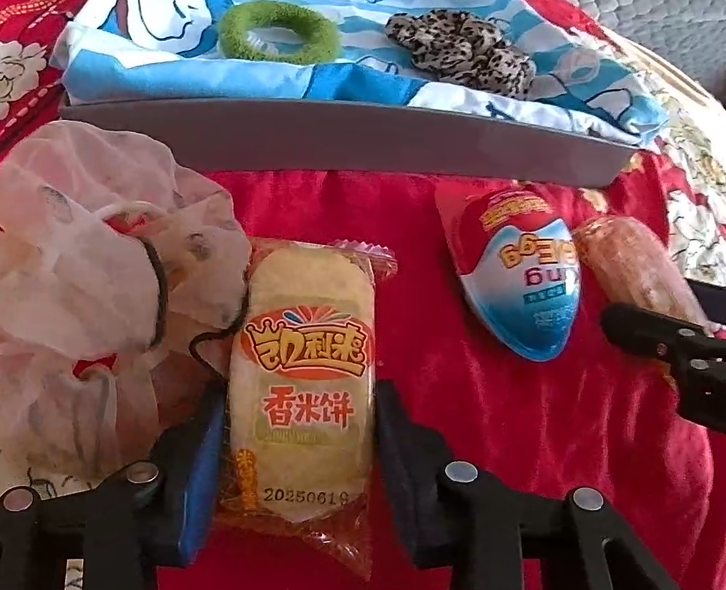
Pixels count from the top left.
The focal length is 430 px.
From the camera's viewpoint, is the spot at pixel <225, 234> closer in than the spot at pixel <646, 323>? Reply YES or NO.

YES

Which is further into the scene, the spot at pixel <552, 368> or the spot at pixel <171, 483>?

spot at pixel <552, 368>

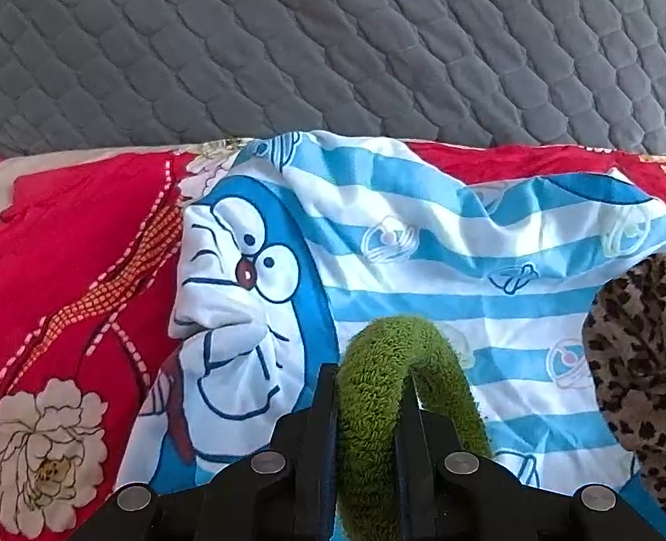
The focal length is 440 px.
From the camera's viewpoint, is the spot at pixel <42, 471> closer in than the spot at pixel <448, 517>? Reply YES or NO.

NO

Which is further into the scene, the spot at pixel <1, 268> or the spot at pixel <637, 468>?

spot at pixel <1, 268>

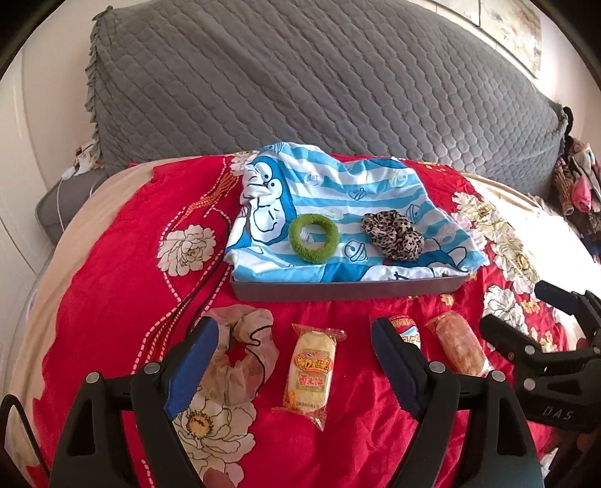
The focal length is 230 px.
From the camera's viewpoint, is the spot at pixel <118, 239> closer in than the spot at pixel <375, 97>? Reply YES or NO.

YES

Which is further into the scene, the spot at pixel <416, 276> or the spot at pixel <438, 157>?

spot at pixel <438, 157>

